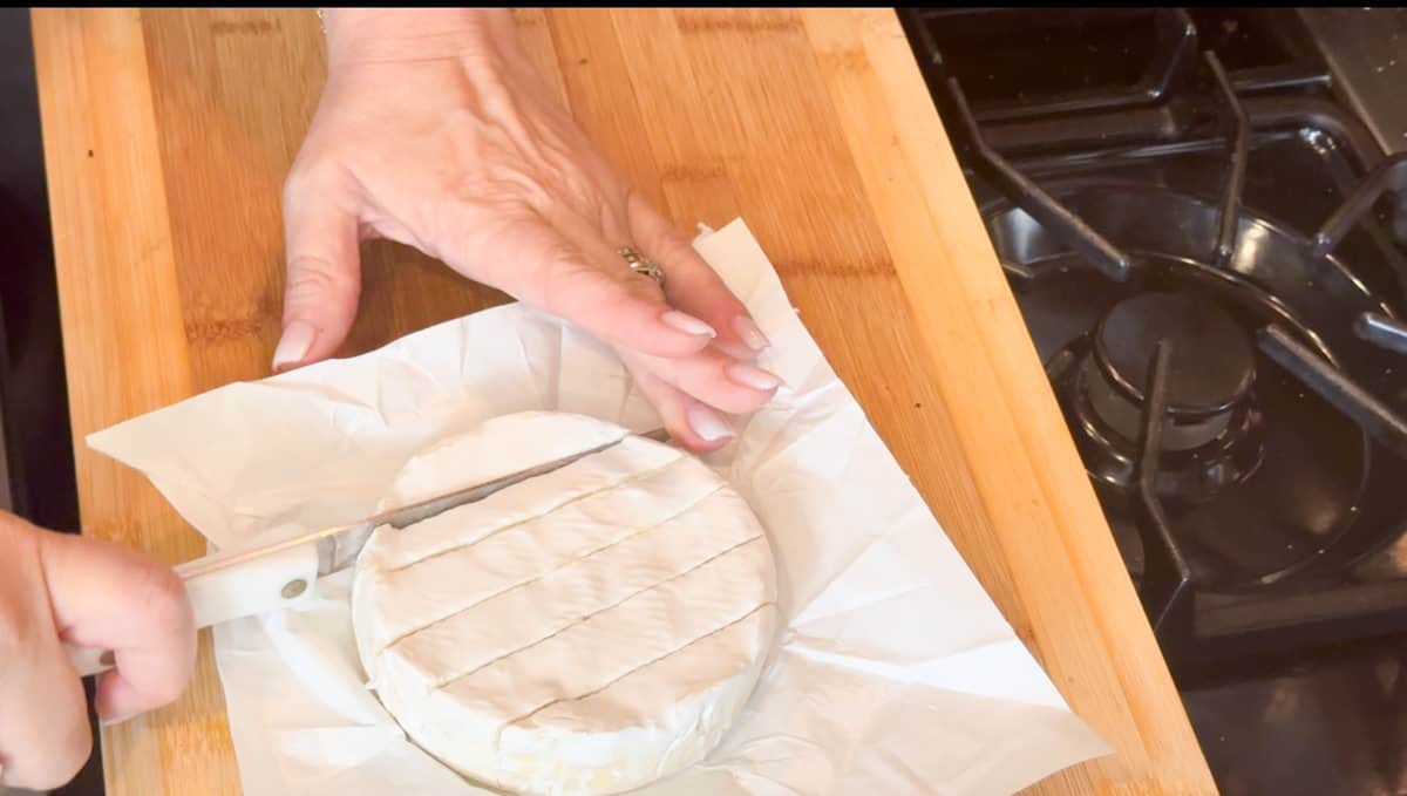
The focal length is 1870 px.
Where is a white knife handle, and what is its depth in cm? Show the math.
Location: (231, 592)
Opposite edges: (70, 657), (315, 556)
Span in pixels = √((315 − 70)² + (657 − 556)²) = 265 px
Actual span ≈ 7.3 cm
Distance from the camera = focal length × actual span / span in pixels = 1870 × 7.3 / 265 = 51.5 cm
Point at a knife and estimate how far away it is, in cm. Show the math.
Location: (305, 560)
Opposite edges: (69, 653), (660, 429)
Span in pixels = √((660 − 69)² + (653 − 429)²) = 632 px
Actual span ≈ 17.4 cm
Distance from the camera = focal length × actual span / span in pixels = 1870 × 17.4 / 632 = 51.5 cm
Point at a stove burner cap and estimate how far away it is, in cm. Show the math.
Location: (1194, 351)
Opposite edges: (1100, 324), (1252, 375)
Span in pixels = √((1252 − 1100)² + (375 − 324)²) = 160 px
Actual span ≈ 5.5 cm
Distance from the camera = focal length × actual span / span in pixels = 1870 × 5.5 / 160 = 64.3 cm
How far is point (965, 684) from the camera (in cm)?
53.3
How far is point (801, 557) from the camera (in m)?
0.559
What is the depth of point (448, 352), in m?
0.577
